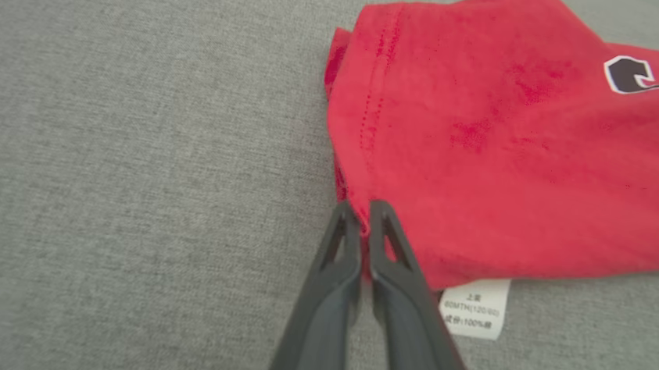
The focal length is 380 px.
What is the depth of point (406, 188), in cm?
14.6
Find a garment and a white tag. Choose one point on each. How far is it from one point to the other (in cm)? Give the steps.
Garment: pixel (571, 157), depth ≈ 17.0 cm
White tag: pixel (473, 301), depth ≈ 14.6 cm
Difference across the image ≈ 7.6 cm
Depth difference = 17.0 - 14.6 = 2.4 cm
Distance = √(difference across the image² + depth difference²) = √(7.6² + 2.4²) = 8.0 cm
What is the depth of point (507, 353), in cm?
14.6
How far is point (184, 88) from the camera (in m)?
0.162
